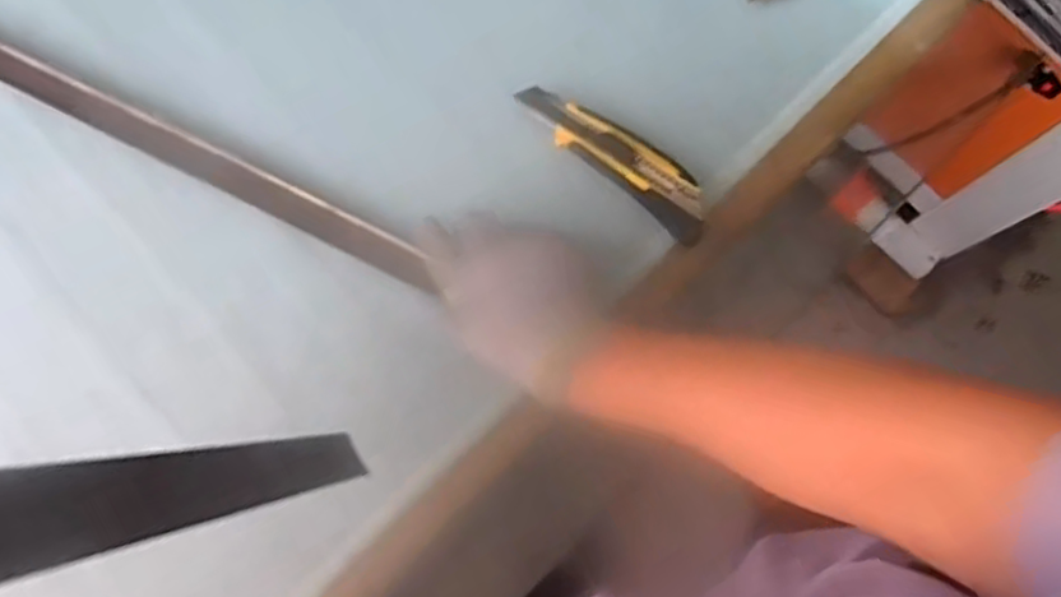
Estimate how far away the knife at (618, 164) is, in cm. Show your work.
Edge pixels: (523, 89), (702, 233)
True span across the view ≈ 16.4 cm
Span in the image = √((702 - 523)² + (233 - 89)²) = 230 px
Focal length ≈ 840 px
Depth = focal length × true span / span in the image = 840 × 16.4 / 230 = 59.9 cm
